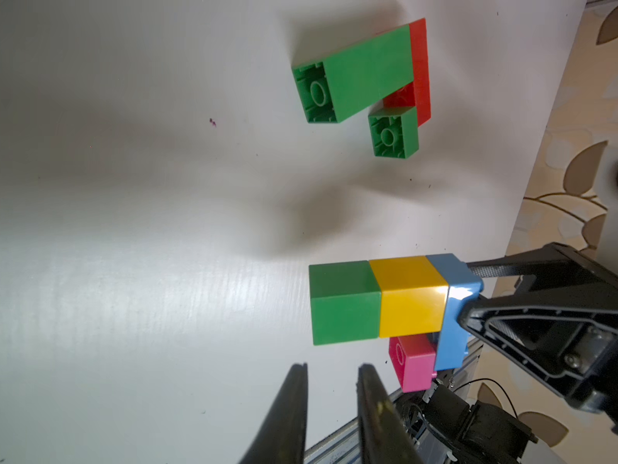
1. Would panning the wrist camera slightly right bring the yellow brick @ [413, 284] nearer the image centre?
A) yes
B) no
A)
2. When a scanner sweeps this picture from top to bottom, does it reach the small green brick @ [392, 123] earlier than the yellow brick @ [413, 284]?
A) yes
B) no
A)
